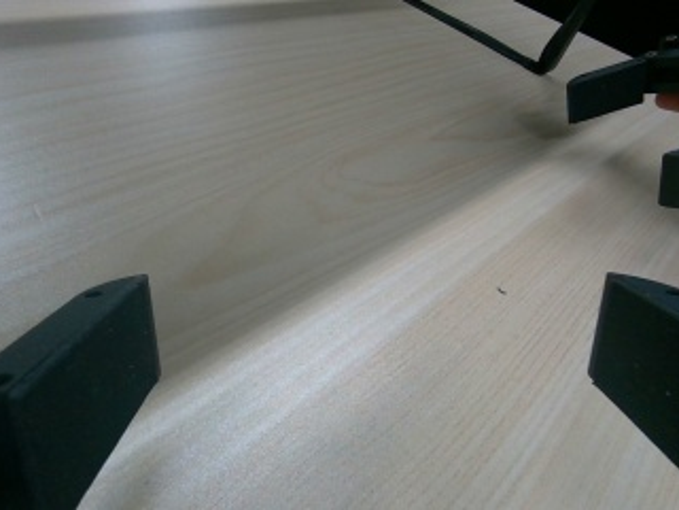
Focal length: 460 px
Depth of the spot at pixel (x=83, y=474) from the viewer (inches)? 2.7 in
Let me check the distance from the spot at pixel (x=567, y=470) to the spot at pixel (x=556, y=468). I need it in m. 0.004 m
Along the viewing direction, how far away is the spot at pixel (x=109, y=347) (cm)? 7.5 cm
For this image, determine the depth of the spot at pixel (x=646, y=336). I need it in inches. 3.3 in
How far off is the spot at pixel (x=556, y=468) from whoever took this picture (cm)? 15.8 cm
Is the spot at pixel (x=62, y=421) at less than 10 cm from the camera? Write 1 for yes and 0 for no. 1
